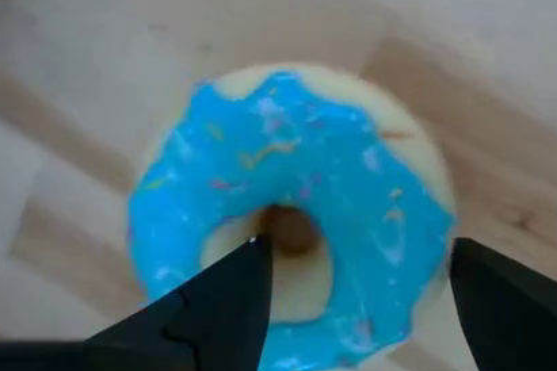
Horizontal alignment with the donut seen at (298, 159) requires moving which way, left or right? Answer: left
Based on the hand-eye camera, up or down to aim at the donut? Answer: up
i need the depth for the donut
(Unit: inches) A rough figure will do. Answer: 4
